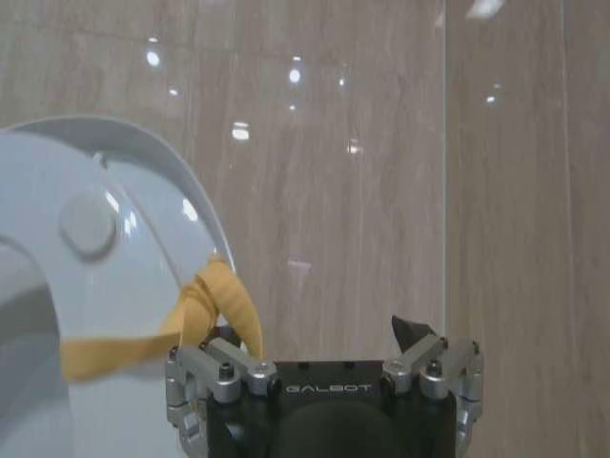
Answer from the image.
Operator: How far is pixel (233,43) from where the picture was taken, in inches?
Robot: About 22.9 inches.
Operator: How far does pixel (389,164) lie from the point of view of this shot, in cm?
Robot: Depth: 57.5 centimeters.
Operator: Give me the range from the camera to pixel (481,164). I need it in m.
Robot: It's about 0.495 meters away.
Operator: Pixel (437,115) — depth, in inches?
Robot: The camera is 23.7 inches from pixel (437,115).
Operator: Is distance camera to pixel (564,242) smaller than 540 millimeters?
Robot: yes
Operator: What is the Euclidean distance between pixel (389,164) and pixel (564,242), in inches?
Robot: 11.5 inches
